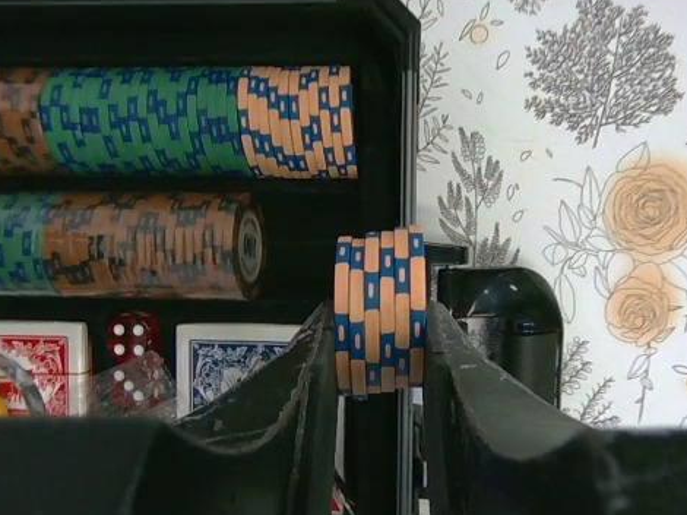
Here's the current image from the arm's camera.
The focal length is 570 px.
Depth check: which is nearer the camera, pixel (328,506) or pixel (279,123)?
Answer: pixel (328,506)
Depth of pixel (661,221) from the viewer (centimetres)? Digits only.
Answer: 22.3
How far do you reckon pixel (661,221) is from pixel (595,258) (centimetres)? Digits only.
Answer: 3.1
